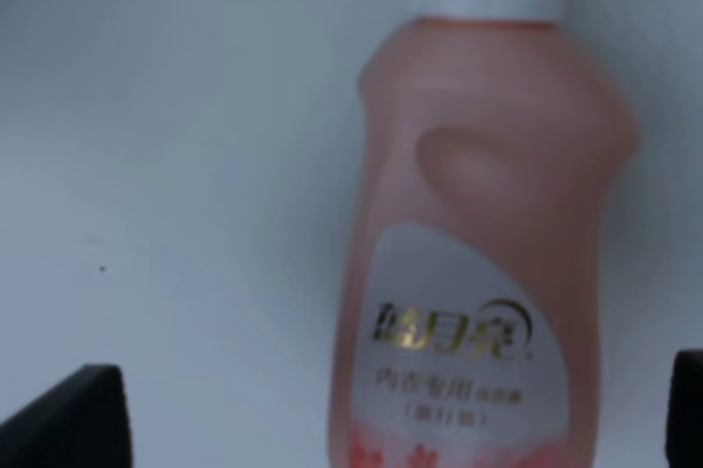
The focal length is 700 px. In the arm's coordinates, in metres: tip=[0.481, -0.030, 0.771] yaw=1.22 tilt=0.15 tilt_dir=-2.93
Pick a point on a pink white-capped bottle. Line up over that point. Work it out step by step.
Pink white-capped bottle: at (478, 247)
Where the gripper would land: (403, 350)
Offset right in the picture ≈ 0.014 m
Offset up in the picture ≈ 0.021 m
Picture right, in the arm's axes = (cos(yaw), sin(yaw)) = (cos(1.22), sin(1.22)) = (0.344, 0.939)
Picture up, in the arm's axes = (-sin(yaw), cos(yaw)) = (-0.939, 0.344)
Move = offset right · picture right + offset up · picture up = 0.014 · (0.344, 0.939) + 0.021 · (-0.939, 0.344) = (-0.015, 0.020) m
Goal = tip + move = (0.481, -0.030) + (-0.015, 0.020) = (0.466, -0.010) m
Length of the move = √((-0.015)² + 0.020²) = 0.025 m
Lined up before the move (within 0.02 m)? 0.025 ≥ 0.02, so no
